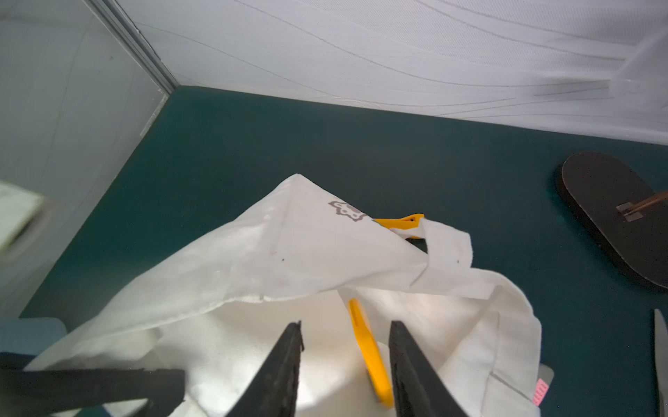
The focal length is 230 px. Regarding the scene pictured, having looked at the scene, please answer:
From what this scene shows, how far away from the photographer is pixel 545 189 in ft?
1.34

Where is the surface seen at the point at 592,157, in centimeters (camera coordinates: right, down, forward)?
(45.6, -8.0, 41.7)

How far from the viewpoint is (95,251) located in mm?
426

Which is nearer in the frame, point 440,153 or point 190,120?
point 440,153

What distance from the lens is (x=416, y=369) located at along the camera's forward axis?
0.07 m

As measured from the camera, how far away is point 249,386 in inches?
2.81

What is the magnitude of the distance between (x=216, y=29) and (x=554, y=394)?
747mm

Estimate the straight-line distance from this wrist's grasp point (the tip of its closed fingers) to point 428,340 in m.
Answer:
0.19

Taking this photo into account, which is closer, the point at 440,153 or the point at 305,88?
the point at 440,153

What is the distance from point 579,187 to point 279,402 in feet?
1.76

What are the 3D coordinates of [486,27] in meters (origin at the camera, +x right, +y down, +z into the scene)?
(0.226, -0.253, 0.355)

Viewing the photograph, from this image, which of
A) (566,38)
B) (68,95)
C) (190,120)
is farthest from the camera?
(190,120)

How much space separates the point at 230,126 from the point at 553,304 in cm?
65.6

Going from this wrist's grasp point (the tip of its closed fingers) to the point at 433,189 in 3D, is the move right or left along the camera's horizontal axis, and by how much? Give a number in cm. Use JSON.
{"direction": "right", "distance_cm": 17.4}

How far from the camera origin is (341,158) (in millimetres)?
470

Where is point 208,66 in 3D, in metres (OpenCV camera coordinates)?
(-0.289, -0.290, 0.522)

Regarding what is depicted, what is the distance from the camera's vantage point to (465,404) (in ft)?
0.60

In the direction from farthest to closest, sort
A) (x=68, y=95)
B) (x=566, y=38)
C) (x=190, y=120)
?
(x=190, y=120) > (x=68, y=95) > (x=566, y=38)

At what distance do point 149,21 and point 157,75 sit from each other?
0.373 feet

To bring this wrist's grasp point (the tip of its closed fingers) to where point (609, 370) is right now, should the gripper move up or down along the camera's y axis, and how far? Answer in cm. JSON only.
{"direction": "down", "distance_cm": 14.6}

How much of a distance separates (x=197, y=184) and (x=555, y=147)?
2.301 feet

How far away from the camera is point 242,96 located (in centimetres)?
56.9

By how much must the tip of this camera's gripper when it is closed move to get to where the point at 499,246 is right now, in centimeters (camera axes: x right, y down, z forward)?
(25.7, 1.0, 27.7)

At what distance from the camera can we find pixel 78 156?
1.455ft

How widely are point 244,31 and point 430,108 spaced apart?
0.39m

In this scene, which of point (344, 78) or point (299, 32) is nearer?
point (299, 32)

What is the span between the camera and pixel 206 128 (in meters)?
0.53
